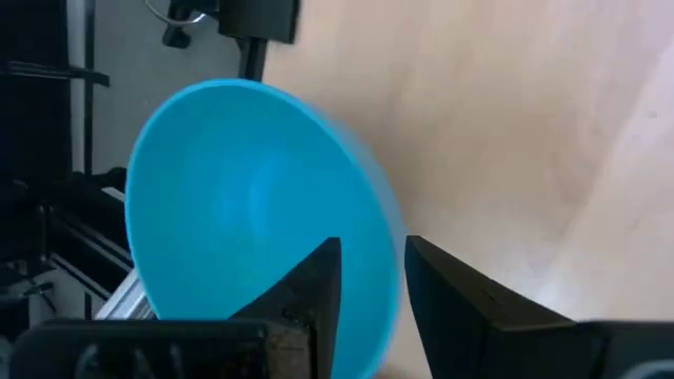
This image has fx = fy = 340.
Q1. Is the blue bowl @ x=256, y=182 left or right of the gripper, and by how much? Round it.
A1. 0.06 m left

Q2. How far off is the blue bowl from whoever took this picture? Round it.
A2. 0.20 m

